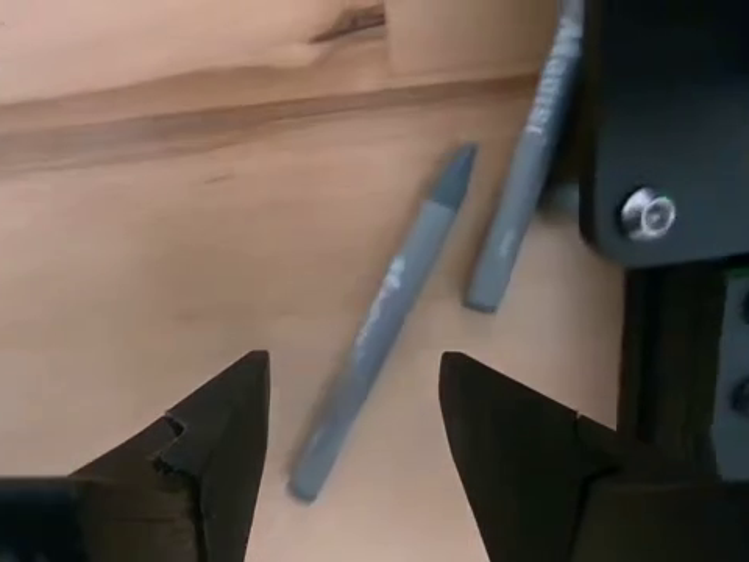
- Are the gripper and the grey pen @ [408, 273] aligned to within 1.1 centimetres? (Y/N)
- N.
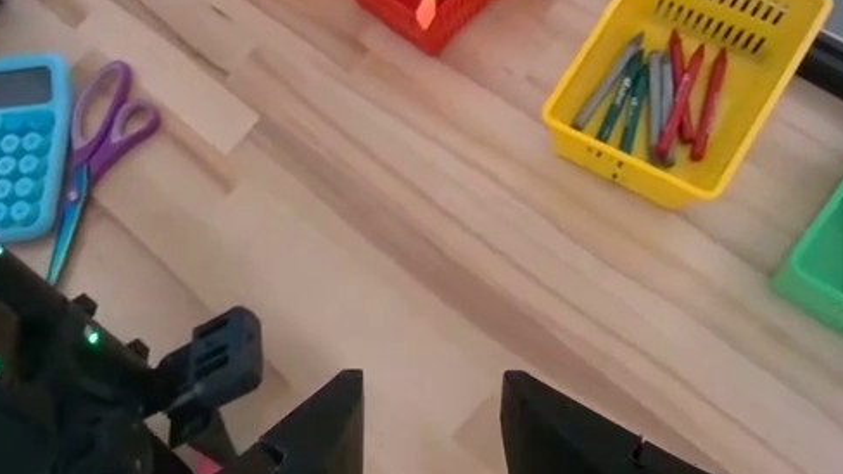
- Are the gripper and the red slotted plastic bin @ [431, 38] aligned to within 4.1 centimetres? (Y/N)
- N.
